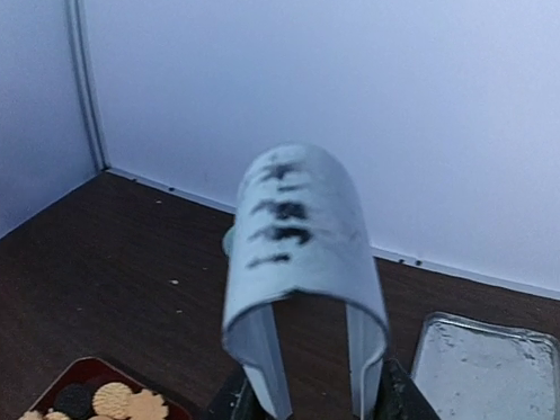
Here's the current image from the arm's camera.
7 cm forward along the gripper axis — would that still leave it short of the dark red tray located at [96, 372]? Yes
What planar nudge makes the fingers point straight at the dark red tray? Left 24.6 cm, then down 25.5 cm
